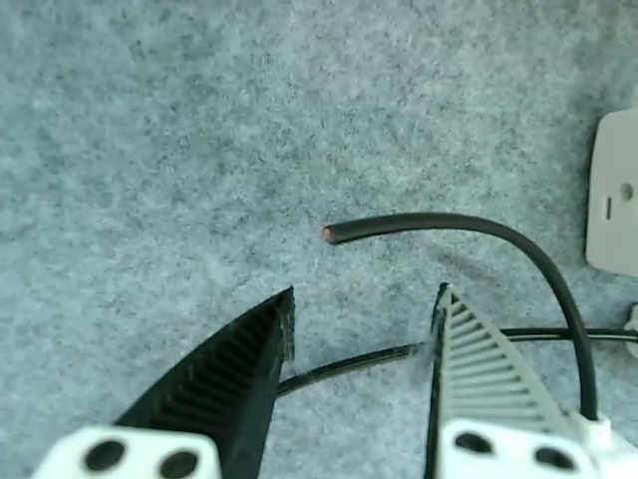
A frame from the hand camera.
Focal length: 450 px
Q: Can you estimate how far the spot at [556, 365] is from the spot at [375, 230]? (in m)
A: 0.103 m
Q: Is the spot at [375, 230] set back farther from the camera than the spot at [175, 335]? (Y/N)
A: N
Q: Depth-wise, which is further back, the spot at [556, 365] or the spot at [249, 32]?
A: The spot at [556, 365]
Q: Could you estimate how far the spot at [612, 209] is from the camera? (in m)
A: 0.135 m
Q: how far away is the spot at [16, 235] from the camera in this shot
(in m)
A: 0.127 m
